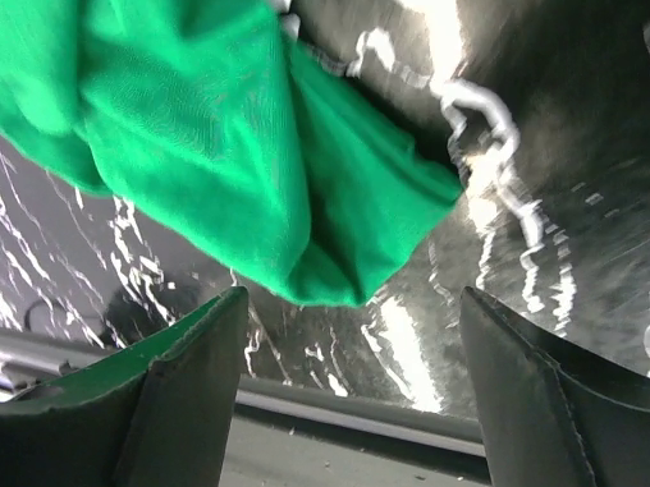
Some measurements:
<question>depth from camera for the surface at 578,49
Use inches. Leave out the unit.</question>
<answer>4.6</answer>
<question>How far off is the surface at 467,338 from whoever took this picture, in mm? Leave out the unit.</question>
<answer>141</answer>
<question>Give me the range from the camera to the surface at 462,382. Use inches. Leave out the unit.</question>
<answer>8.0</answer>
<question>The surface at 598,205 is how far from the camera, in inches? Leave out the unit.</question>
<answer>5.3</answer>
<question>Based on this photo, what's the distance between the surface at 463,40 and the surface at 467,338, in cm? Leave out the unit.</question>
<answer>8.2</answer>
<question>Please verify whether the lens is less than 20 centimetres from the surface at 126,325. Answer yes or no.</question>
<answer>No</answer>
